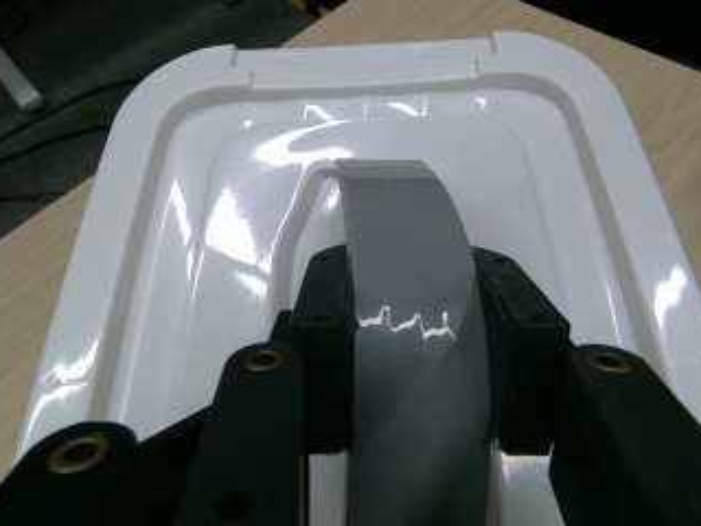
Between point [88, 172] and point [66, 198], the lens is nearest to point [66, 198].
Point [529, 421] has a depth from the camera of 83 mm.
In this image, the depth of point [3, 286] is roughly 379 mm.
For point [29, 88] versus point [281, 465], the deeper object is point [29, 88].
